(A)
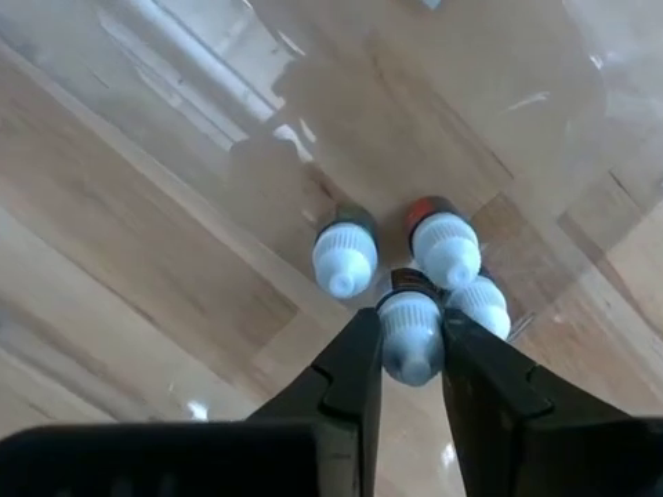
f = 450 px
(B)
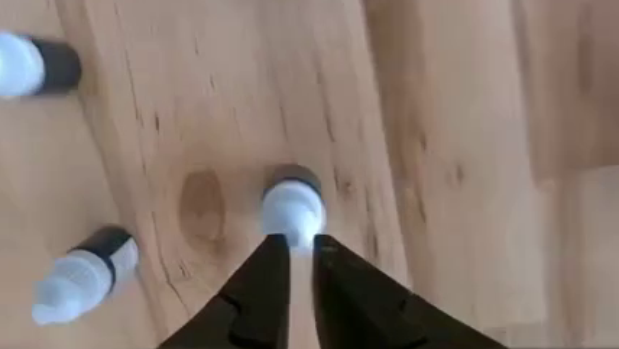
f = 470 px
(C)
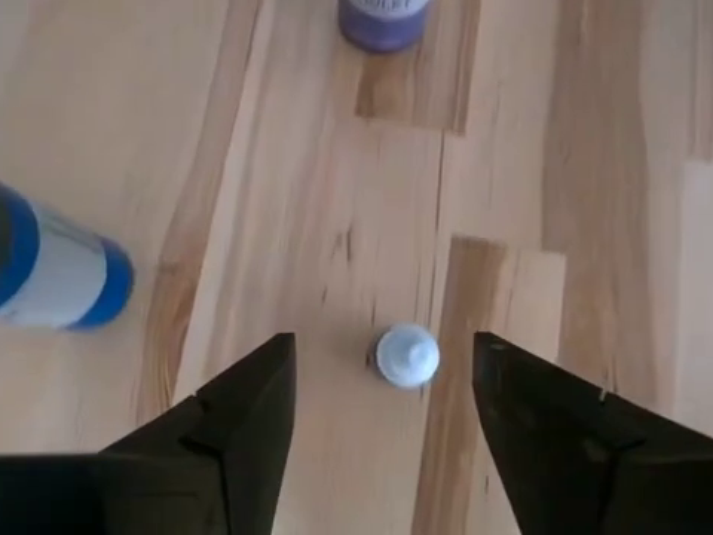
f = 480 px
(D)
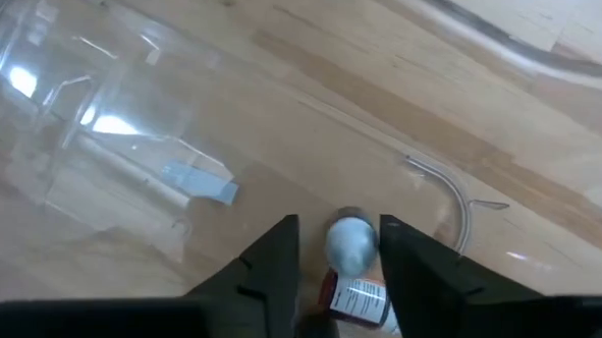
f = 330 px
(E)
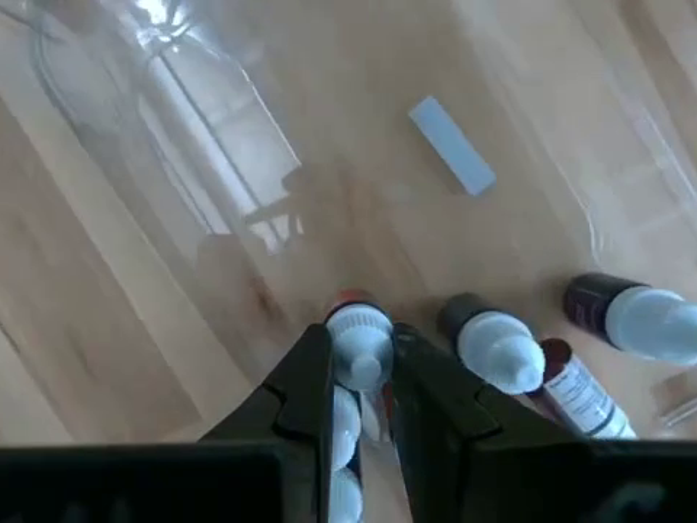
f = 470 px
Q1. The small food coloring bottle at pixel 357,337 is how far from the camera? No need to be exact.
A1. 0.10 m, roughly.

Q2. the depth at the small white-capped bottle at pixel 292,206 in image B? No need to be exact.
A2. Looks like 0.14 m.

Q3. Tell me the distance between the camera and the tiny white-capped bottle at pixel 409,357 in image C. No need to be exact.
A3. I'd estimate 0.13 m.

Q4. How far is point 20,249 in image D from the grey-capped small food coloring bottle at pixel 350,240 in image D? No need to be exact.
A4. The distance is about 0.14 m.

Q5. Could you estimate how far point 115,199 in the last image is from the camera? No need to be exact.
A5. I'd say 0.15 m.

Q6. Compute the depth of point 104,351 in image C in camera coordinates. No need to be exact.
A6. 0.16 m, roughly.

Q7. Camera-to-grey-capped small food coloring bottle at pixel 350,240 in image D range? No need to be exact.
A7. Somewhere near 0.13 m.

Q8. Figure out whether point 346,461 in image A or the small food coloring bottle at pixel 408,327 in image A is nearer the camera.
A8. Point 346,461 in image A is closer.

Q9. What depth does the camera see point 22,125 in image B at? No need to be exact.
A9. About 0.15 m.

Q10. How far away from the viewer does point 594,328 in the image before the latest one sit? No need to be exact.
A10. Maybe 0.03 m.

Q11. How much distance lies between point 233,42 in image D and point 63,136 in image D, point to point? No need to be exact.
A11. I get 0.08 m.

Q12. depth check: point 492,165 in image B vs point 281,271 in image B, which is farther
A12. Point 492,165 in image B is the more distant one.

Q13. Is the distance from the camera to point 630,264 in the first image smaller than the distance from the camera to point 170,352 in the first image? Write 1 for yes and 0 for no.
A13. 1

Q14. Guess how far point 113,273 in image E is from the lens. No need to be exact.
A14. I'd estimate 0.15 m.

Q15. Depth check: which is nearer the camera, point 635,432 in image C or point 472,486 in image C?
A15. Going with point 635,432 in image C.

